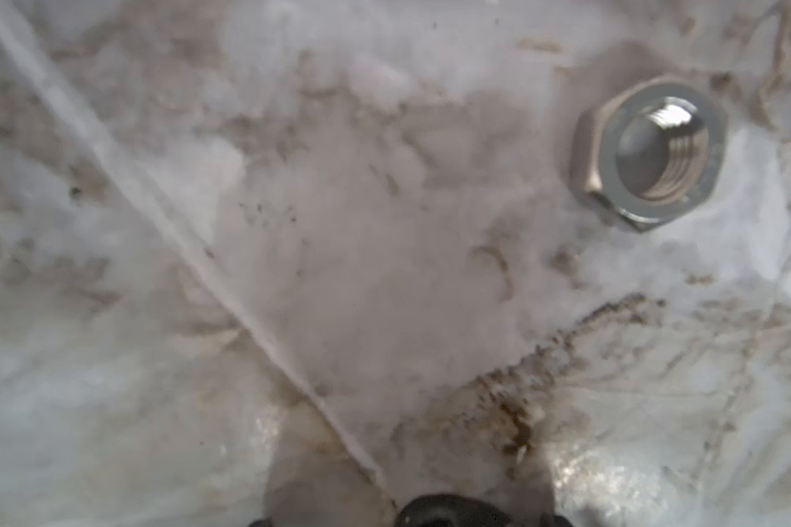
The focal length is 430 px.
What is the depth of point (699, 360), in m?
0.087
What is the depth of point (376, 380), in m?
0.090
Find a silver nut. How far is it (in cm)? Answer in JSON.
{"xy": [652, 137], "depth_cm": 7.6}
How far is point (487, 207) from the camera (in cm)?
8.1
